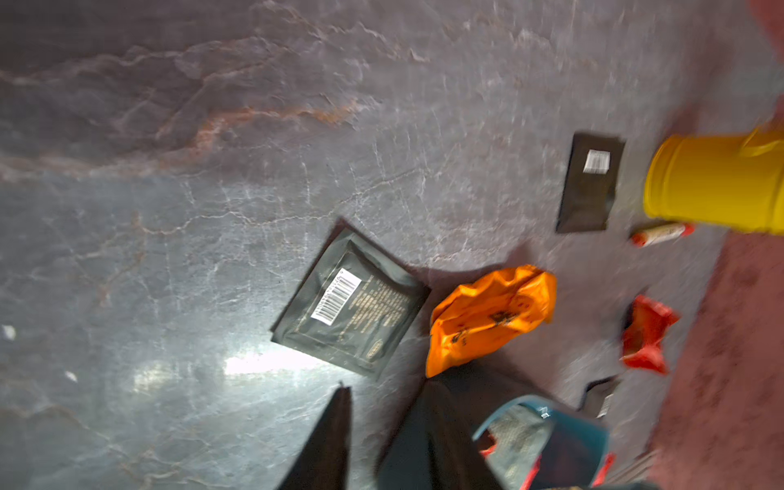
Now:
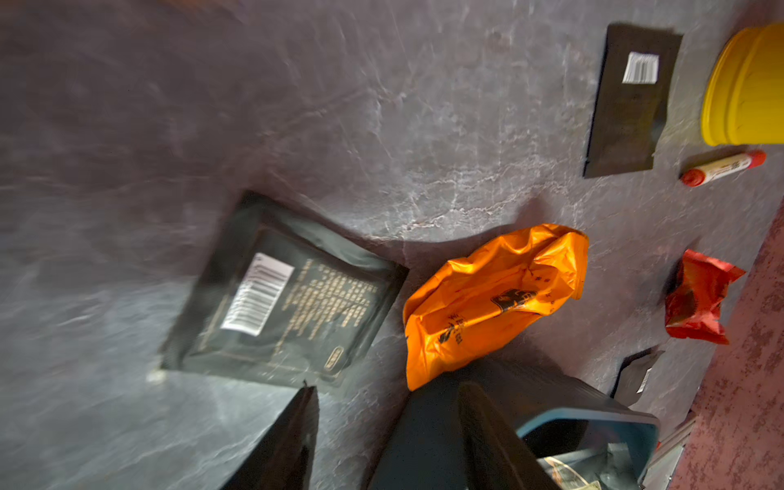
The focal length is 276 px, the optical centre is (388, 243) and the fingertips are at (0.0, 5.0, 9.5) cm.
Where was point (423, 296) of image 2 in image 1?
[443, 307]
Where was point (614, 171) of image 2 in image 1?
[578, 230]
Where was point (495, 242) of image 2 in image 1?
[492, 275]
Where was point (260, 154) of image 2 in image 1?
[352, 206]
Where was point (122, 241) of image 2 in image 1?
[266, 253]
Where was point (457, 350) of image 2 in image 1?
[463, 350]
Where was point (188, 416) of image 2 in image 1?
[276, 380]
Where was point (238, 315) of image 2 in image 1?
[321, 309]
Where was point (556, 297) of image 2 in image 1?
[533, 319]
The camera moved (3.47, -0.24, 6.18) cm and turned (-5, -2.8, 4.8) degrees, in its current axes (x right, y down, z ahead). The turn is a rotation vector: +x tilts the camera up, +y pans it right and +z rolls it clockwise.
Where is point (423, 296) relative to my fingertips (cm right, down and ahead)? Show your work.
In image 1: (443, 307)
Lens distortion: small
With the camera's turn undone = (443, 307) rotated by (5, 2.8, -4.8) degrees = (460, 277)
Shift in x = 460 − 423 = 37 px
Pixels from centre = 460 − 388 = 72 px
Depth = (focal length × move right − pixels from centre × move ahead) ÷ shift = (276 × 3.47 − 72 × 6.18) ÷ 37 = (957.72 − 444.96) ÷ 37 = 512.76 ÷ 37 = 13.9 cm
Right of the camera ≈ 1.8 cm
Down from the camera ≈ 2.5 cm
Offset = (right, down, depth) − fingertips = (1.8, 2.5, 13.9) − (0.0, 5.0, 9.5) = (1.8, -2.5, 4.4) cm
If I closed now, would that point be between the fingertips? no
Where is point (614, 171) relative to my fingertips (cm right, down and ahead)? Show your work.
In image 1: (578, 230)
Lens distortion: small, but non-square pixels can throw off triangulation
Depth ≈ 21.1 cm
Right of the camera ≈ 17.4 cm
Down from the camera ≈ -5.2 cm
Offset = (right, down, depth) − fingertips = (17.4, -5.2, 21.1) − (0.0, 5.0, 9.5) = (17.4, -10.2, 11.6) cm
If I closed now, would that point be between the fingertips? no
